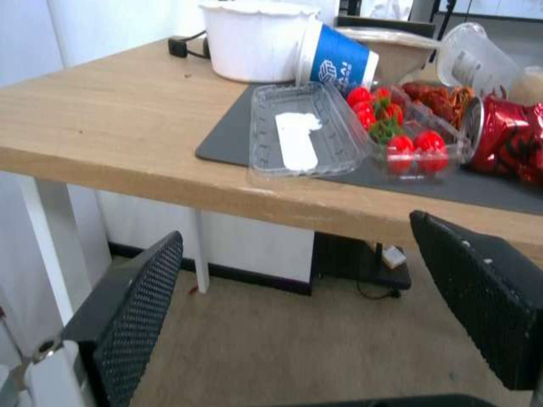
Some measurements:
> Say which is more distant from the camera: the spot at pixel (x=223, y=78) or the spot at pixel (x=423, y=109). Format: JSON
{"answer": "spot at pixel (x=223, y=78)"}
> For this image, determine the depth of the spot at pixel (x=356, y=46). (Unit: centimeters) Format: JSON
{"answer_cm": 41.3}
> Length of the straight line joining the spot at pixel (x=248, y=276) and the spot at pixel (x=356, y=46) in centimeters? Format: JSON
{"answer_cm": 88.5}
